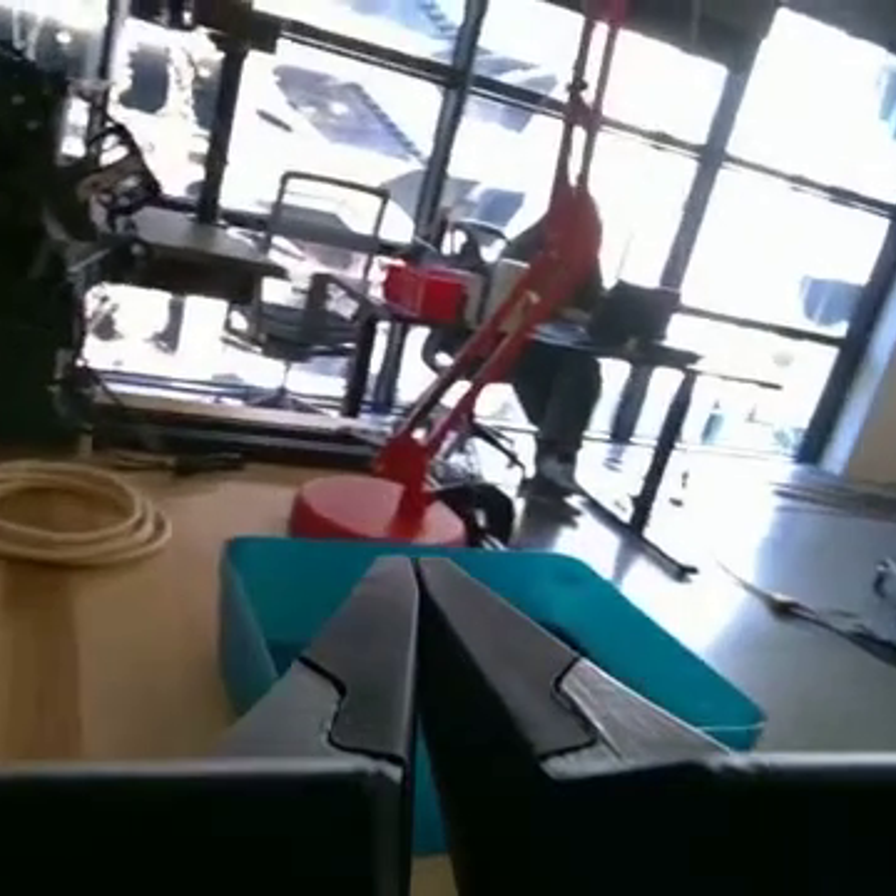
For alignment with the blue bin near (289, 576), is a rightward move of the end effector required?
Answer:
nope
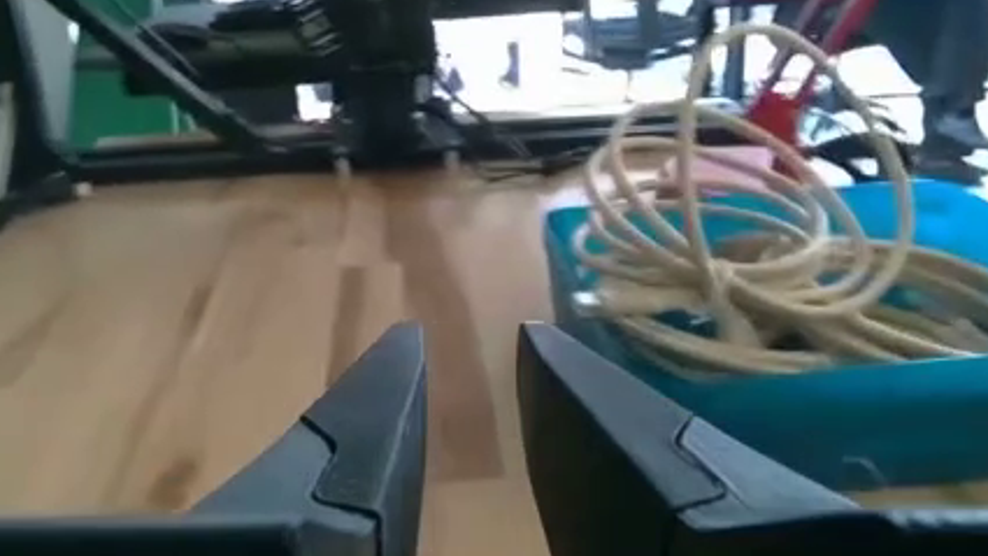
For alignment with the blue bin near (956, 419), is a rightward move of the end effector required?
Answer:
yep
